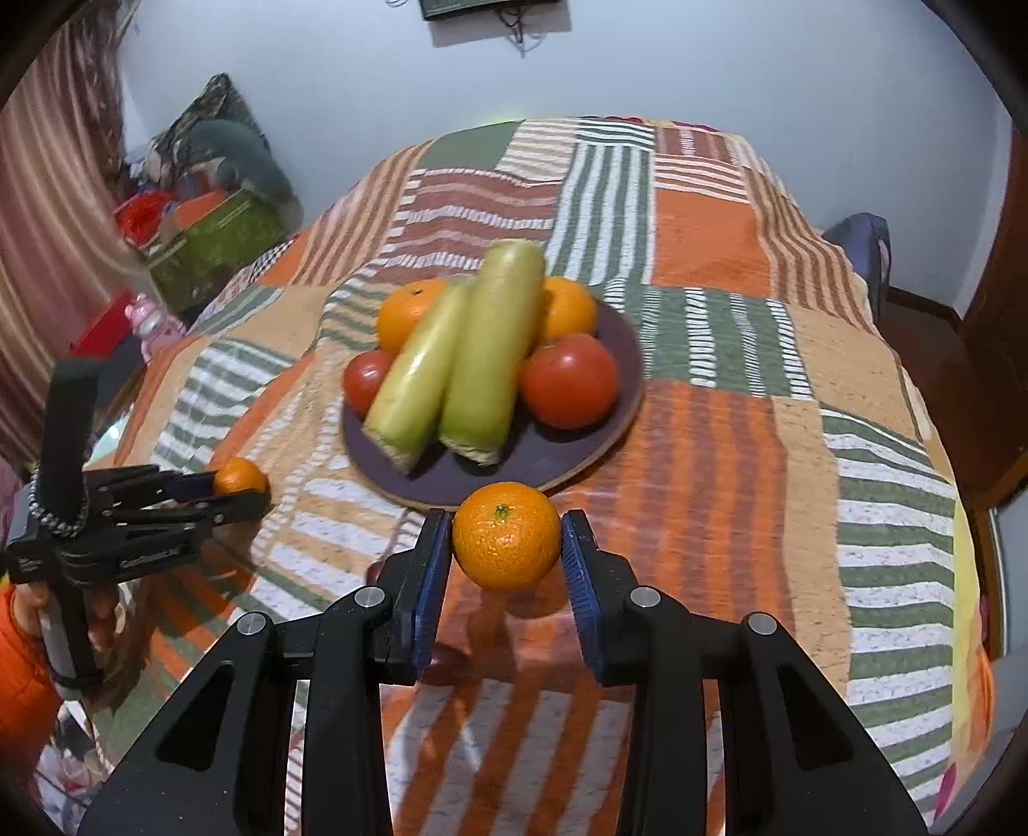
Query: Which way must the red tomato at (x=569, y=381) move to reach the patchwork cloth at (x=779, y=474), left or right?
Result: Right
Query: Which way, left or right, should the small orange at (x=505, y=527) be dragged across the image to reach the patchwork cloth at (x=779, y=474)?
Result: Right
Query: What depth direction, closer to the camera or farther from it, takes the red tomato at (x=569, y=381) to the small orange at (x=505, y=527)?
Result: Closer
Query: How do I get the dark purple plate at (x=540, y=456) to the location of the small orange at (x=505, y=527)? Answer in camera directions: left/right, up/down, forward/back. Roughly is fine.
Result: 2 centimetres to the left / 1 centimetre down / 9 centimetres back
Query: Is the red tomato at (x=569, y=381) too wide to fit between gripper fingers opened all the way to 2.6 centimetres? Return a boolean.
Result: True
Query: What is the depth of the patchwork cloth at (x=779, y=474) relative to the small orange at (x=505, y=527), as seen from the camera: closer or farther?
Result: Farther
Query: From the small orange at (x=505, y=527), is the red tomato at (x=569, y=381) down or up in the frame?
Result: Up
